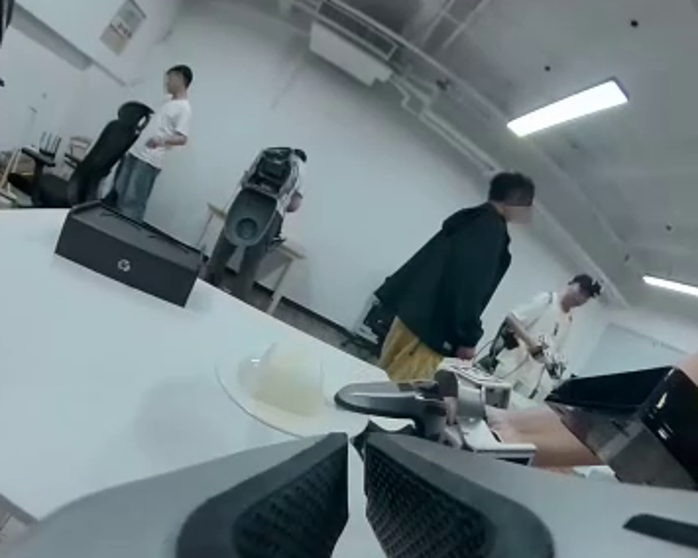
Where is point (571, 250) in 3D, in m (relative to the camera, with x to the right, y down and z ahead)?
(3.369, -0.462, 3.897)

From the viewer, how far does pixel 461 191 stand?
373.3 centimetres

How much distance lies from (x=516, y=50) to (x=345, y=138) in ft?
6.97

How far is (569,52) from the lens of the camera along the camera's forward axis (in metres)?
1.99

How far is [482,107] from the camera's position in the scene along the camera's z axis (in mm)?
3140

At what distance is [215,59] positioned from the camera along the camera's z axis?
303.5 centimetres

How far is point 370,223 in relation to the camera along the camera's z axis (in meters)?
3.63

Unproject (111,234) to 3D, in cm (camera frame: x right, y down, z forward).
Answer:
(-38.1, -7.4, 40.4)

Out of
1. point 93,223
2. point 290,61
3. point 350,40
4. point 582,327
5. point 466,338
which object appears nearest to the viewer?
point 93,223

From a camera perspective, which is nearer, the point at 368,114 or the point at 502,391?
the point at 502,391

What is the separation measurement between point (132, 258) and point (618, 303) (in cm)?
640.1

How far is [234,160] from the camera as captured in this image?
3.30 m

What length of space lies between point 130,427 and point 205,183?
365.3 centimetres

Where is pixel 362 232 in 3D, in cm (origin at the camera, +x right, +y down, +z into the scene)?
(16.8, -57.2, 364.0)

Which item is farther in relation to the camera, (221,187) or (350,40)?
(221,187)

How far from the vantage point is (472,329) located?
1261mm

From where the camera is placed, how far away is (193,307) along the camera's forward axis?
1.681ft

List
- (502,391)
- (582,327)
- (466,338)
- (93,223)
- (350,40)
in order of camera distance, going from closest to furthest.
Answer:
(502,391) < (93,223) < (466,338) < (350,40) < (582,327)

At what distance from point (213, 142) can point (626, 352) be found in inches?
274.60

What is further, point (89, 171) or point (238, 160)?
point (238, 160)

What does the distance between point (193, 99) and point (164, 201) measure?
1.30 metres

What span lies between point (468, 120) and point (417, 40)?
1233 mm

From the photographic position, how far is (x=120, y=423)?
0.705ft
